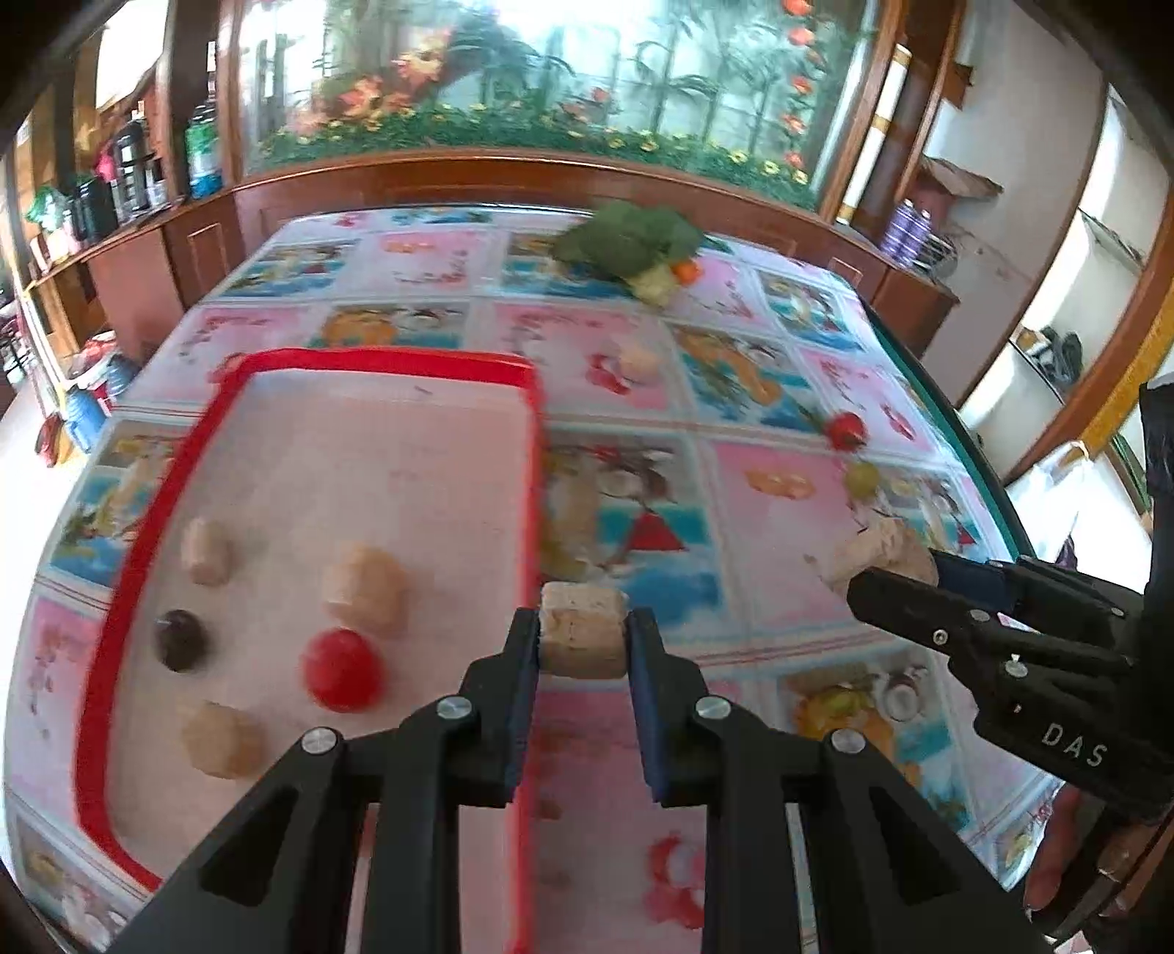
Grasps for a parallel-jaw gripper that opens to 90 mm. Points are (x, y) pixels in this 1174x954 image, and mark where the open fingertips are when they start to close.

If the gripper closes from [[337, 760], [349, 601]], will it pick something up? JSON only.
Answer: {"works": false, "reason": "blocked"}

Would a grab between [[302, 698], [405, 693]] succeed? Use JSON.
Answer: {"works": true}

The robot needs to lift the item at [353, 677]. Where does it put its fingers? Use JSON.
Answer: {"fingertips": [[293, 686], [409, 663]]}

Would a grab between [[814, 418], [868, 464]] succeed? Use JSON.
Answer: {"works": true}

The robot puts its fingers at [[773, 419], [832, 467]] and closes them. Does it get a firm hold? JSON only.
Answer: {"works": false, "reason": "misses"}

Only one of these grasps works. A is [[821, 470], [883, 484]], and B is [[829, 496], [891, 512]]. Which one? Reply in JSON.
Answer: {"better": "A", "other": "slips"}

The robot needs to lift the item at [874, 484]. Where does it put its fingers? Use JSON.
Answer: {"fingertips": [[834, 462], [880, 510]]}

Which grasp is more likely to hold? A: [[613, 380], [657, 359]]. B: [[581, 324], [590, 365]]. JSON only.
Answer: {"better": "A", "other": "misses"}

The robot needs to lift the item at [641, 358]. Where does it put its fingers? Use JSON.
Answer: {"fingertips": [[617, 344], [660, 398]]}

